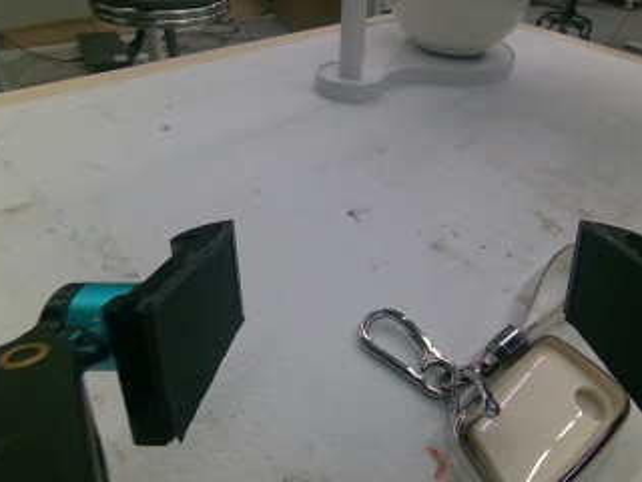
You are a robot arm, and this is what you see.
### Need depth of the silver carabiner at (432, 356) from the camera.
Options: 104 mm | 177 mm
177 mm

### how long the silver carabiner at (432, 356) is?
Options: 47 mm | 8 mm | 26 mm | 15 mm
47 mm

